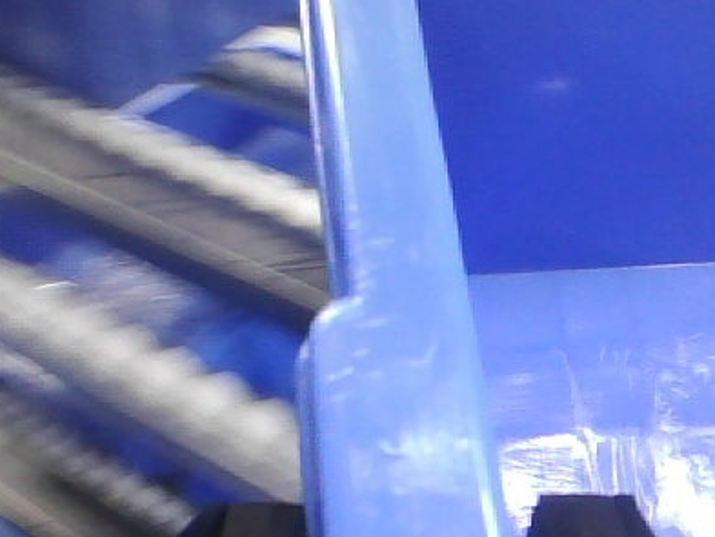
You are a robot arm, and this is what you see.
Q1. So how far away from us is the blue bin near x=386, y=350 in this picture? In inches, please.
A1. 4.4 in.

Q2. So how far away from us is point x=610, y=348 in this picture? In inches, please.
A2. 12.3 in.

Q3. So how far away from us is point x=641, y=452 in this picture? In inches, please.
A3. 11.4 in.

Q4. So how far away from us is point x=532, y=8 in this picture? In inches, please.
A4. 10.1 in.

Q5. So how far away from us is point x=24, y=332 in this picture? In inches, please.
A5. 21.0 in.

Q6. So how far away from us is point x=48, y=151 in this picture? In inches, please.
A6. 25.5 in.

